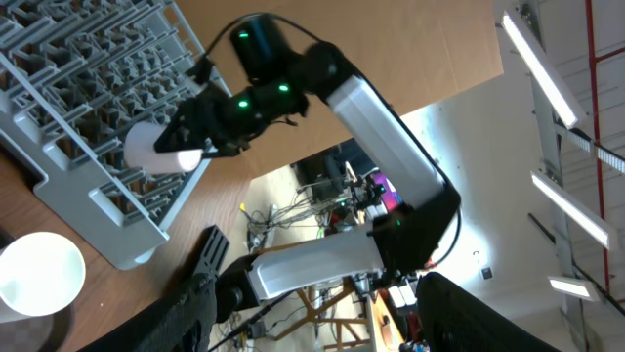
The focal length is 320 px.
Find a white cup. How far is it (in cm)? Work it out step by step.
Location: (42, 262)
Edges: (42, 232), (42, 315)
Apparent size = 315 - 232 = 83 px
Actual size ≈ 7.6 cm
Depth = focal length * actual size / apparent size = 320 * 7.6 / 83 = 29.3 cm
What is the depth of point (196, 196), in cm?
70.3
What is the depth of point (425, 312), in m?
0.091
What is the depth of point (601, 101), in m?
3.236
